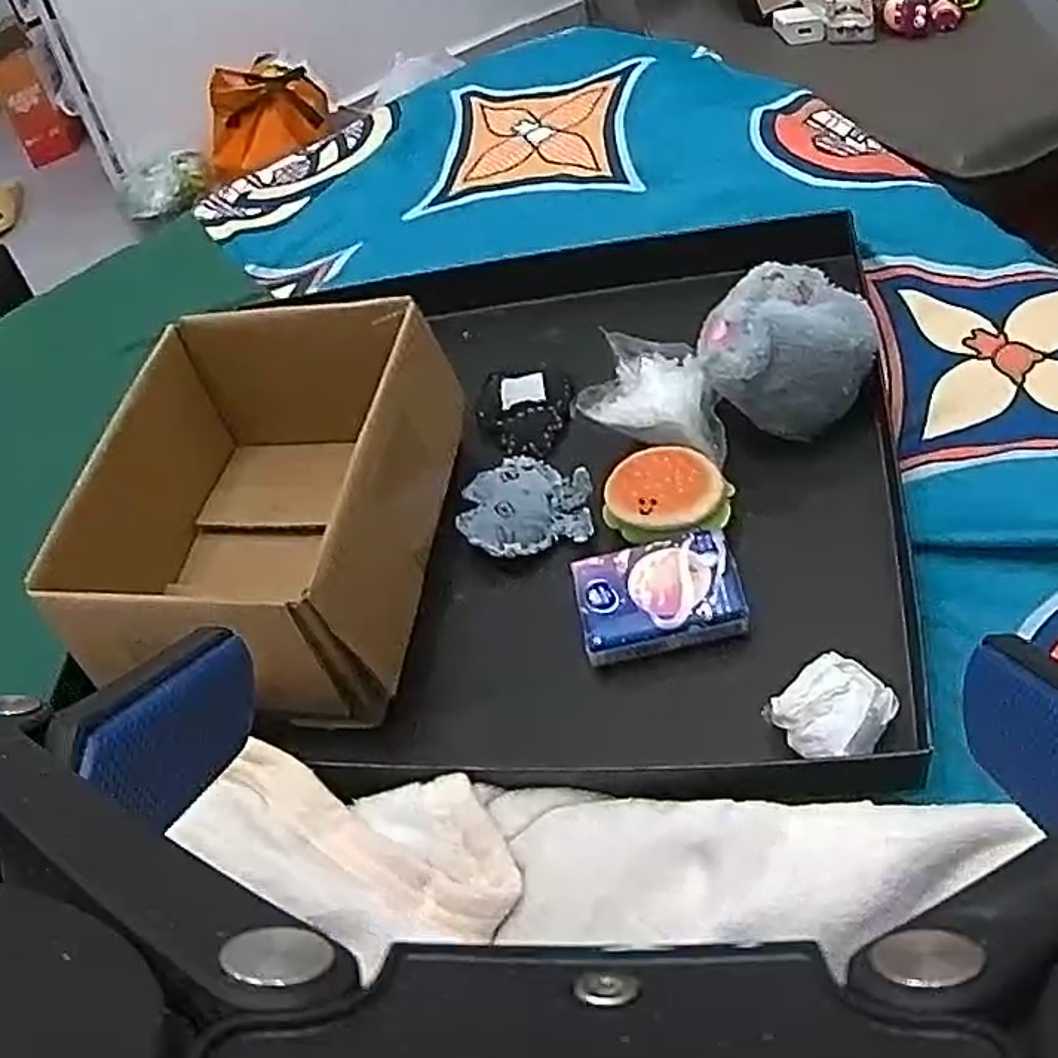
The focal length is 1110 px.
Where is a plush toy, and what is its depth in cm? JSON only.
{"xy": [784, 347], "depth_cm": 52.1}
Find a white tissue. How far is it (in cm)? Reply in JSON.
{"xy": [834, 708], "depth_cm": 41.8}
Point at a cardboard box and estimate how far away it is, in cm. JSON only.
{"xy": [264, 488], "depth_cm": 60.2}
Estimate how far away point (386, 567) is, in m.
0.482
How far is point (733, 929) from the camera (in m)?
0.358
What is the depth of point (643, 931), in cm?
36.8
